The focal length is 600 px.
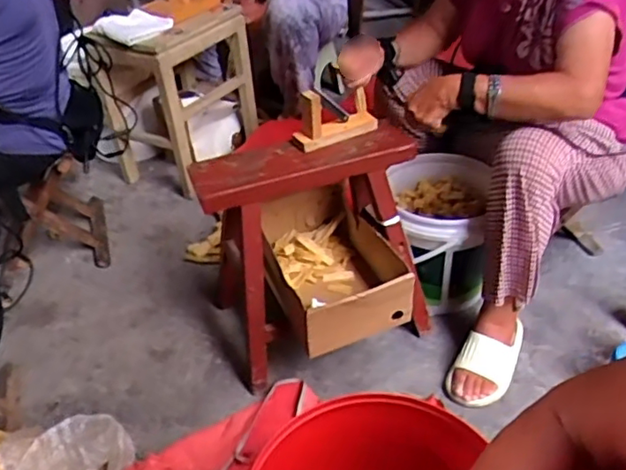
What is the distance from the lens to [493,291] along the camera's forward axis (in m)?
1.206

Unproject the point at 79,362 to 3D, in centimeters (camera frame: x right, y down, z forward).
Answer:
(-48.9, 26.8, 126.6)

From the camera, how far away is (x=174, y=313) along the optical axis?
134.3 centimetres

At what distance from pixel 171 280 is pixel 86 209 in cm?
38.0

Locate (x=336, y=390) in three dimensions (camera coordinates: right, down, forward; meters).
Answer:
(0.047, 0.304, 1.183)

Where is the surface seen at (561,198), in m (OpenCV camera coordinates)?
(0.456, -0.067, 1.105)

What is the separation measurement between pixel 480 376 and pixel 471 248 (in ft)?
0.808

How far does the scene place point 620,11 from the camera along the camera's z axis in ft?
3.381

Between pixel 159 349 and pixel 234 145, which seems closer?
pixel 159 349

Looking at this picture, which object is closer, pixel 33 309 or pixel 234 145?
pixel 33 309

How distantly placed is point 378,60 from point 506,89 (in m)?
0.293

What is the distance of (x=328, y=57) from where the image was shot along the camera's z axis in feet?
6.805

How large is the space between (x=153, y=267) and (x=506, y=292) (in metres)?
0.835

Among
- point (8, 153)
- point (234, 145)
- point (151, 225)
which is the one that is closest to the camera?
point (8, 153)

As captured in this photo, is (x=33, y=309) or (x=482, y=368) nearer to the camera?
(x=482, y=368)

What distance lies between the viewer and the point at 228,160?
41.49 inches

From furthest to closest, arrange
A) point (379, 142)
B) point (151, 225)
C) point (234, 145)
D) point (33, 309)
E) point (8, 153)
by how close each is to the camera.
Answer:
point (234, 145), point (151, 225), point (33, 309), point (8, 153), point (379, 142)

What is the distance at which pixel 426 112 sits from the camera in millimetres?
1083

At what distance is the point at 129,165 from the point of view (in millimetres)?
1803

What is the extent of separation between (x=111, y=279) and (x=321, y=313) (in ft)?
2.153

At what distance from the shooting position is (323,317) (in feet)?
3.411

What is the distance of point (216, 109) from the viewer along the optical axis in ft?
5.790

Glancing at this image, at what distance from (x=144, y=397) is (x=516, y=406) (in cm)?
71.8
